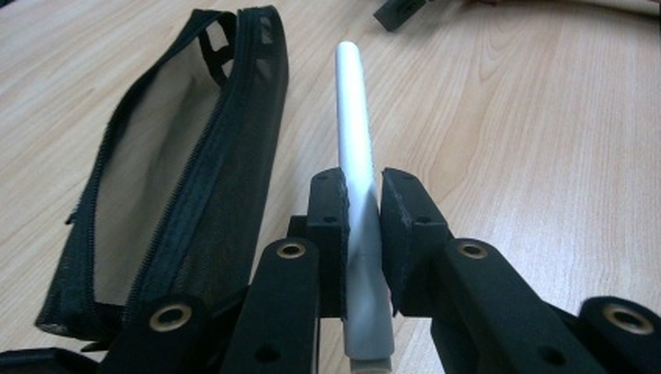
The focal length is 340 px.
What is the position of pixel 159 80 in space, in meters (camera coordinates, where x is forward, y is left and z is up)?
(0.189, 0.096, 0.060)

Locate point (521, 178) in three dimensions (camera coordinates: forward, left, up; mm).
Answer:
(218, -123, 6)

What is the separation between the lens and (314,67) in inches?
11.21

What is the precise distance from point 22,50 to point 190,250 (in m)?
0.33

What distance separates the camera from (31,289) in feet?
0.61

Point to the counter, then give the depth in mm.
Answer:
(530,139), 235 mm

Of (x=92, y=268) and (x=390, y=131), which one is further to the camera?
(x=390, y=131)

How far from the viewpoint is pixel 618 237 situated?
19.4 cm

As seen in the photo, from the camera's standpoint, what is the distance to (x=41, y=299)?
181 mm

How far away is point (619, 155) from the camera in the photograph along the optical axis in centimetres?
22.6

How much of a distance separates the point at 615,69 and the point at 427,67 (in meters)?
0.15

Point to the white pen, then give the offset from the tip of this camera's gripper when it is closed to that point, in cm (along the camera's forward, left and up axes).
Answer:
[357,155], offset (1.0, 0.0, 1.9)

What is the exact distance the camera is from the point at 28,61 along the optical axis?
0.979 ft

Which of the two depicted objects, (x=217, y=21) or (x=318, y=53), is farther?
(x=318, y=53)

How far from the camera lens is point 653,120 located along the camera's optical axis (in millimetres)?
242

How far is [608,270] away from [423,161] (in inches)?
4.65

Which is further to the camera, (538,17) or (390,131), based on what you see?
(538,17)

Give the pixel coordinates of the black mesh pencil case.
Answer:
(180,178)

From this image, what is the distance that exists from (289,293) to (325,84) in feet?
0.77

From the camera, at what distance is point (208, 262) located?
0.425ft
